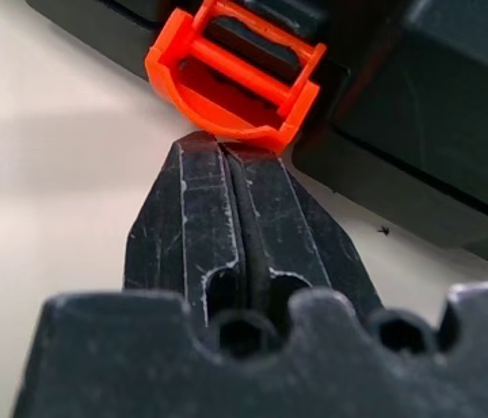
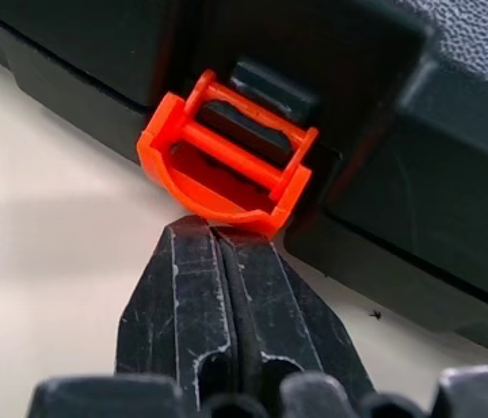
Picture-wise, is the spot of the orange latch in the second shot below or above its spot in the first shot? below
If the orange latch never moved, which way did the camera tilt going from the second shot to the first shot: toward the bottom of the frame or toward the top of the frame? toward the bottom of the frame
